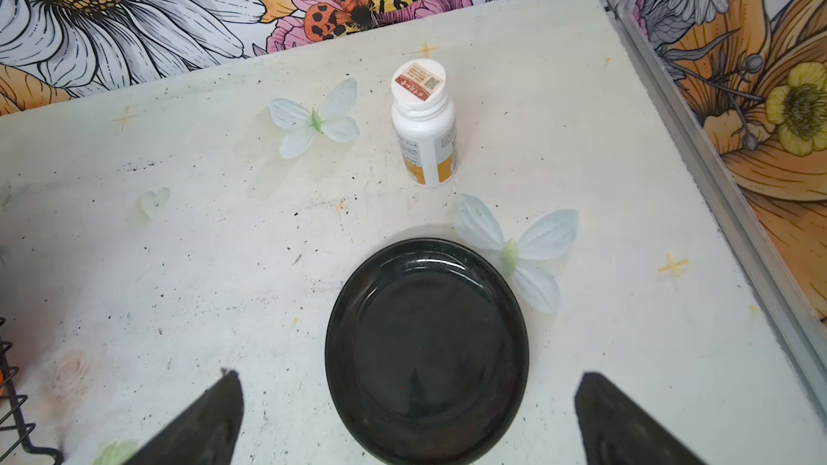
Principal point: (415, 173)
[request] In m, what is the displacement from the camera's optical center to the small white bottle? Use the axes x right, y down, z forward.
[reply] (0.010, -0.047, 0.250)
